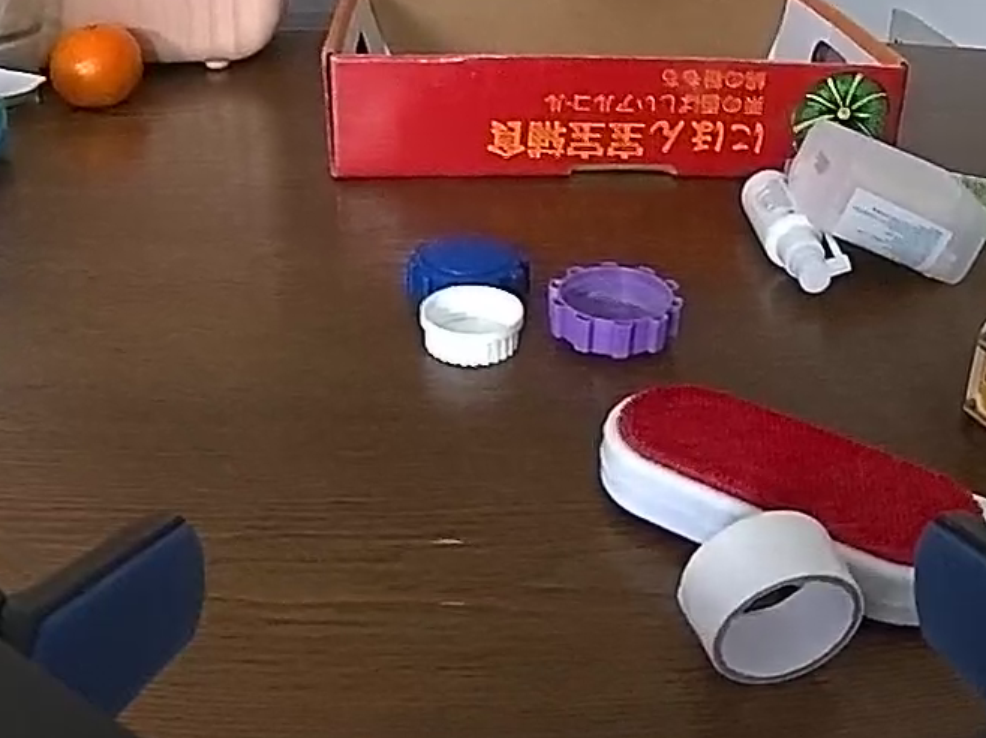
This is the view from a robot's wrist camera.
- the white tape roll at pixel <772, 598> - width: 4.3cm
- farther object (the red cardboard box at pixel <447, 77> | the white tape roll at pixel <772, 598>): the red cardboard box
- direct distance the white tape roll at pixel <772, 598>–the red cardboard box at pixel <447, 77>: 37.7cm
